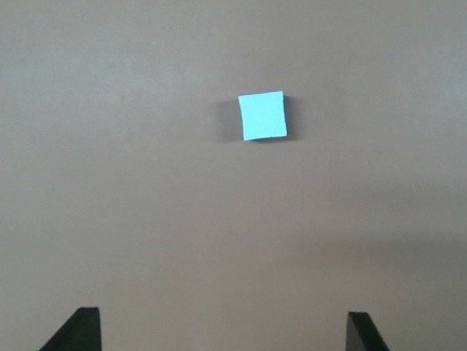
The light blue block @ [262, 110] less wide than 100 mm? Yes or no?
Yes
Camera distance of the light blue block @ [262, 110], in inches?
About 22.2 in
